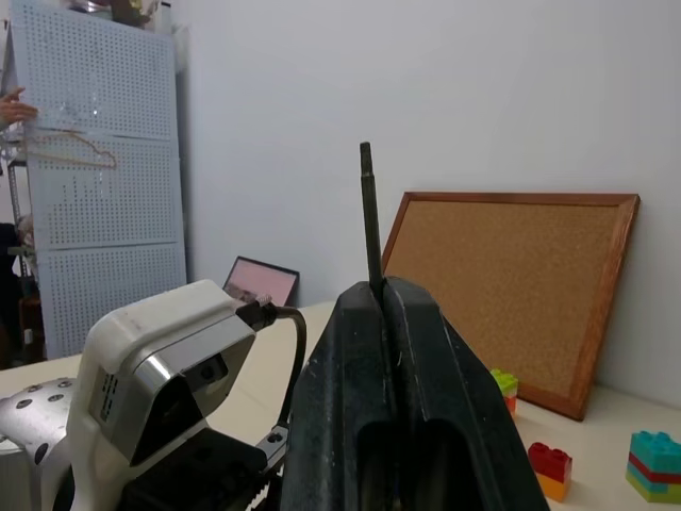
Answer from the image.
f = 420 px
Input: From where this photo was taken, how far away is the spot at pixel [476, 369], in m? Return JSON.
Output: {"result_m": 0.068}
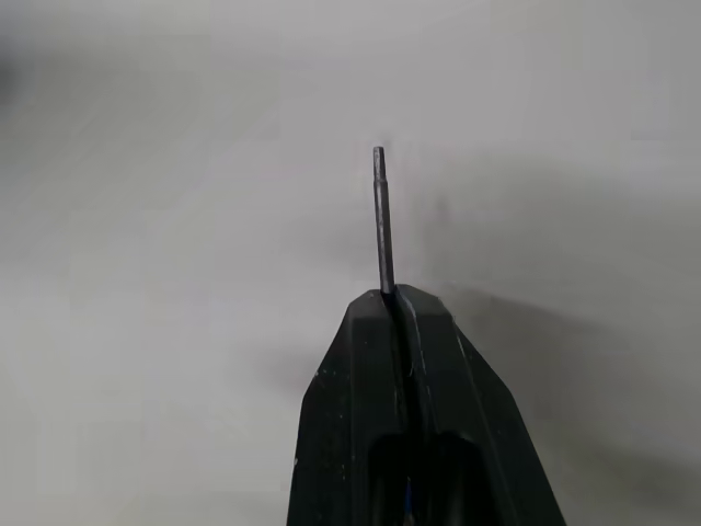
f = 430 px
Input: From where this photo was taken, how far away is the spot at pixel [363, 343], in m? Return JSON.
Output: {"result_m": 0.072}
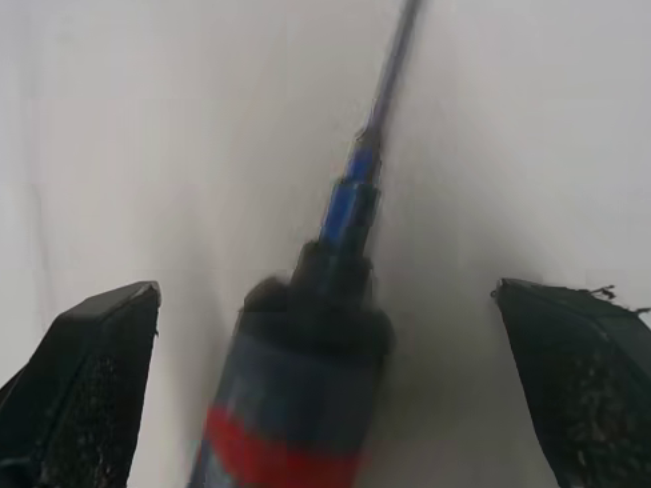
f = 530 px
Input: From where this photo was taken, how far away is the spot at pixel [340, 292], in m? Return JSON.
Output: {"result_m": 0.092}
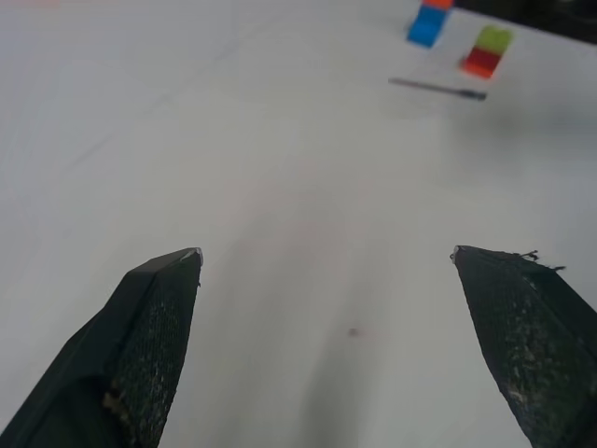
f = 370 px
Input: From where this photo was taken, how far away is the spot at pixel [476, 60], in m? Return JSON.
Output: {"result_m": 0.420}
